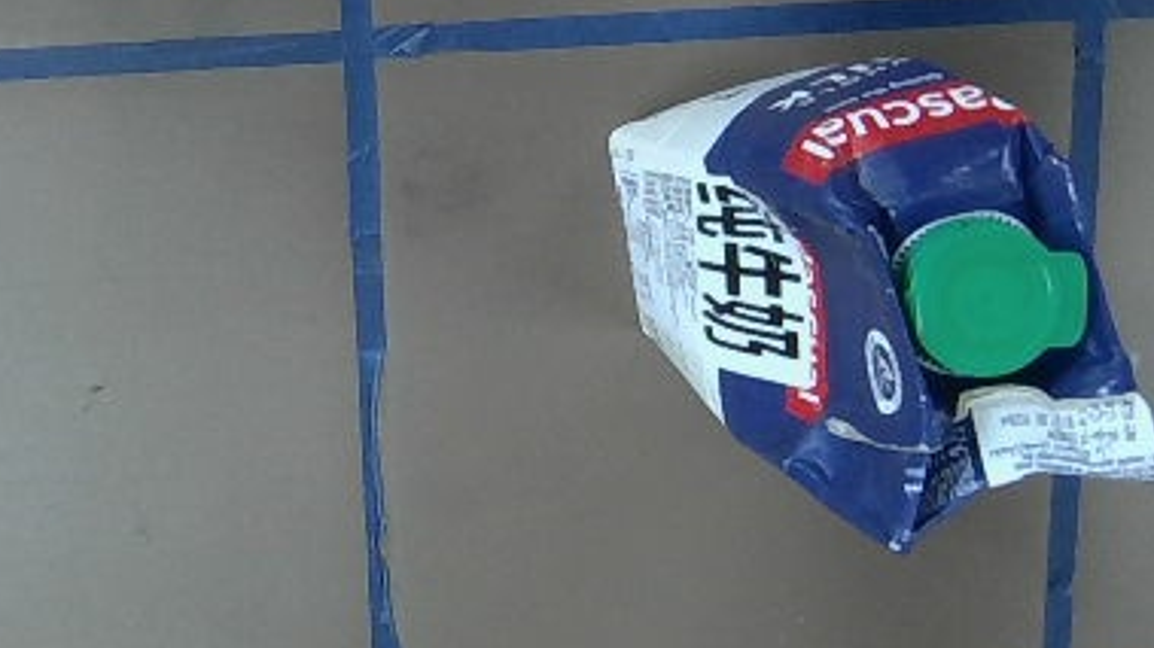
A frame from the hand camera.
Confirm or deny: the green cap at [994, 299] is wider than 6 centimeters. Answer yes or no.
No
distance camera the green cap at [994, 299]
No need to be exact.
28 centimeters
